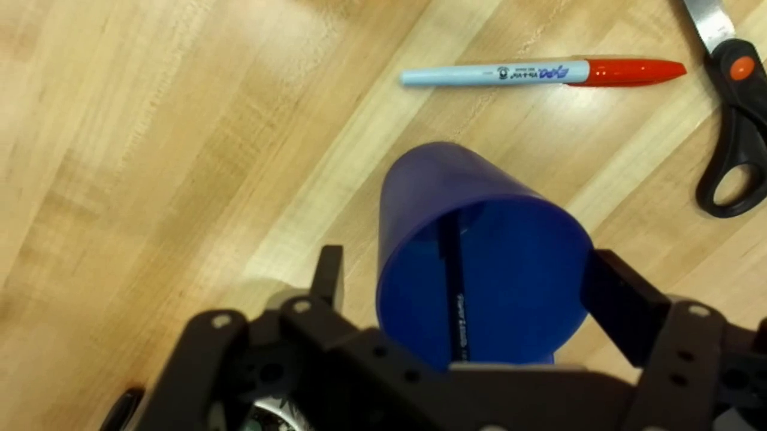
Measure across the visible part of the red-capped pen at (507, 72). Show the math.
Physical size ≈ 14.1 cm
Opposite edges: (402, 72), (685, 72)
Apparent size = 685 − 402 = 283 px
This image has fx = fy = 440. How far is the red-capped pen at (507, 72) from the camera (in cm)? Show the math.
Distance = focal length × physical size ÷ apparent size = 440 × 14.1 ÷ 283 = 21.9 cm
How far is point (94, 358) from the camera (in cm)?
28.0
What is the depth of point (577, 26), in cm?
21.4
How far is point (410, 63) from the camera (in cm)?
21.6
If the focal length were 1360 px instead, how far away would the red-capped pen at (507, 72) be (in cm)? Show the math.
Distance = focal length × physical size ÷ apparent size = 1360 × 14.1 ÷ 283 = 67.8 cm
